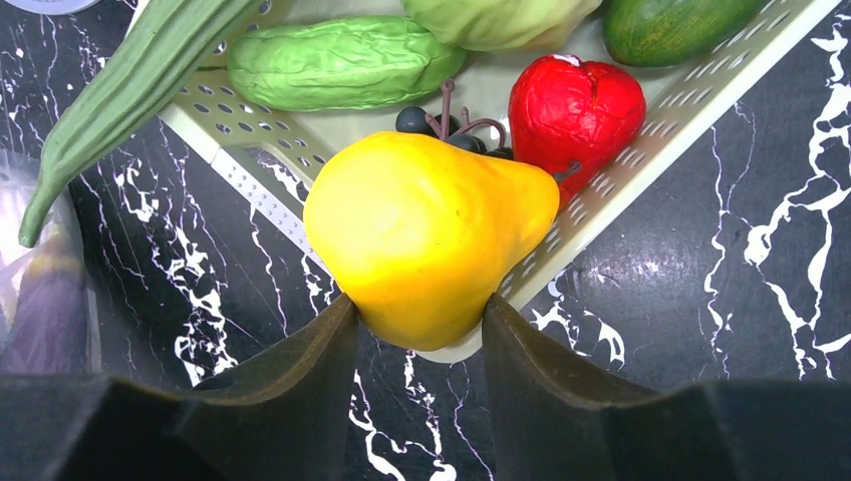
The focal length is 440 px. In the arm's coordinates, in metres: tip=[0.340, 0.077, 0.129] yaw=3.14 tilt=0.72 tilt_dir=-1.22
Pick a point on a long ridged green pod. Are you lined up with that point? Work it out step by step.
Long ridged green pod: at (182, 27)
Where the gripper would land, going straight down: (420, 300)
Offset right in the image ≈ -0.103 m
Offset up in the image ≈ 0.099 m
Image right, in the arm's axes = (cos(yaw), sin(yaw)) = (cos(3.14), sin(3.14)) = (-1.000, 0.002)
Image up, in the arm's axes = (-sin(yaw), cos(yaw)) = (-0.002, -1.000)
Move = offset right × image right + offset up × image up = -0.103 × (-1.000, 0.002) + 0.099 × (-0.002, -1.000) = (0.103, -0.099) m
New position = tip + move = (0.340, 0.077) + (0.103, -0.099) = (0.443, -0.022) m
Distance to move = √(0.103² + (-0.099)²) = 0.143 m
Lined up (within 0.02 m)? 0.143 ≥ 0.02, so no
